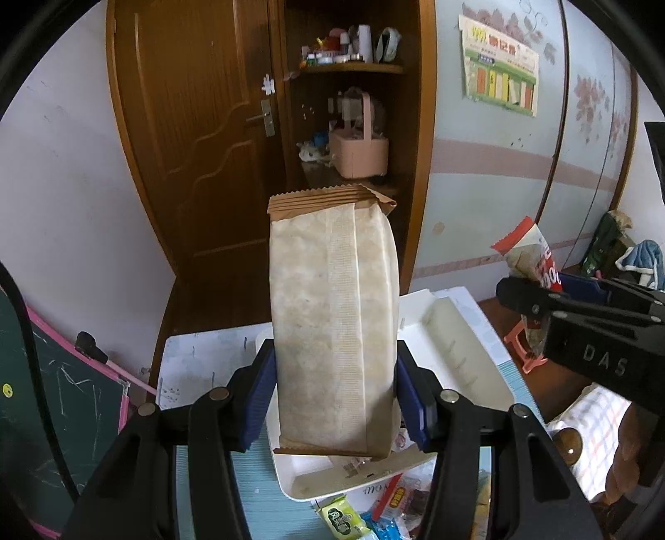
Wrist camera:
How much more depth does the point at x=206, y=265 have than the point at x=309, y=115 in m?
Answer: 0.474
How far away does the point at x=422, y=158 sit from the point where this was shot in m?
Answer: 0.664
Can you tell how far the point at x=188, y=97 is from the camera in m?
Answer: 0.845
closer one? the point at x=314, y=493 / the point at x=223, y=368
Answer: point at x=314, y=493
